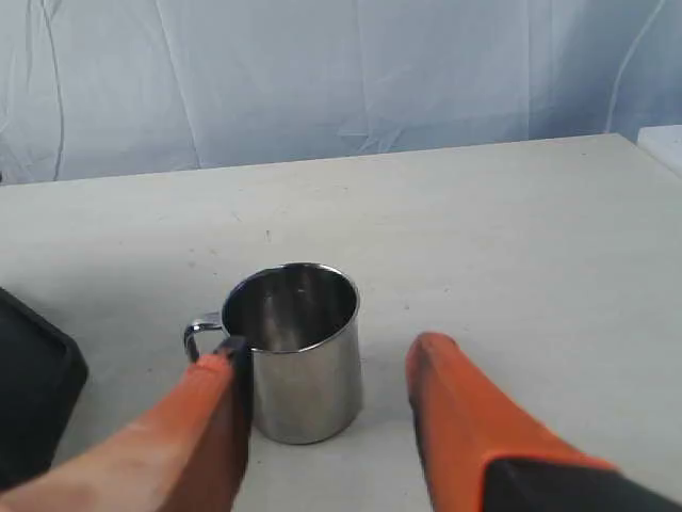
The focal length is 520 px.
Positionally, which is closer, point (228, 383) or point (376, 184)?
point (228, 383)

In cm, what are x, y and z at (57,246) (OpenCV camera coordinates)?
(-29.8, 1.3, 55.9)

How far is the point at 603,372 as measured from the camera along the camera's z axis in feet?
1.154

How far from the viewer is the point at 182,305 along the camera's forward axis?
45.5cm

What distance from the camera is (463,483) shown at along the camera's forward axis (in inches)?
3.24

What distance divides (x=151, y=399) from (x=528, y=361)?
26.4 cm

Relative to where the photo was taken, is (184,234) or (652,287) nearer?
(652,287)

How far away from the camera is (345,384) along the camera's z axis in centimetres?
31.7

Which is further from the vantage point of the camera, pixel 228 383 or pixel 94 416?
pixel 94 416

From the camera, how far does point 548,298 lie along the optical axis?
41.8 centimetres

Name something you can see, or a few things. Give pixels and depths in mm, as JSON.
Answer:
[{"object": "mug", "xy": [294, 352], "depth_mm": 280}]

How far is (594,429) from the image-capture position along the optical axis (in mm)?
318

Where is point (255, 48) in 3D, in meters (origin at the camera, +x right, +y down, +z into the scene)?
(-0.107, -0.236, 0.671)

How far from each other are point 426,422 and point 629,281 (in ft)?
1.264

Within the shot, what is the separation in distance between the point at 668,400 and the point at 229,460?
1.080 feet

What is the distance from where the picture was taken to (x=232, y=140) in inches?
29.00

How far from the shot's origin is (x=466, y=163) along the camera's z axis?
0.631 meters

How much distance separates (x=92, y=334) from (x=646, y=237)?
48.6cm
